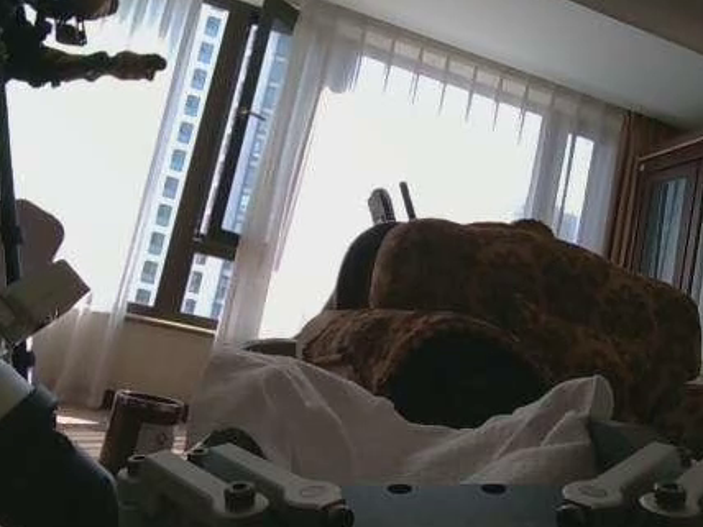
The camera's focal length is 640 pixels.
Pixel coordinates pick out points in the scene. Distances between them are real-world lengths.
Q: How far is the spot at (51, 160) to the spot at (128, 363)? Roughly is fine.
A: 107 cm.
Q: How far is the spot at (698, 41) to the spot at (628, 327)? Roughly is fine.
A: 198 cm.
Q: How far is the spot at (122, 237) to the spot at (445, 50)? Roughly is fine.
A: 203 cm.
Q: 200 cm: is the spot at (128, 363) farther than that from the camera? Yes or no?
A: Yes.
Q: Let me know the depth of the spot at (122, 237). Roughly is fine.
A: 329 cm.
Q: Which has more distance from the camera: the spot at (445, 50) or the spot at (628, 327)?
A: The spot at (445, 50).
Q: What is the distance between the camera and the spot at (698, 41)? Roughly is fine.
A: 293 cm.
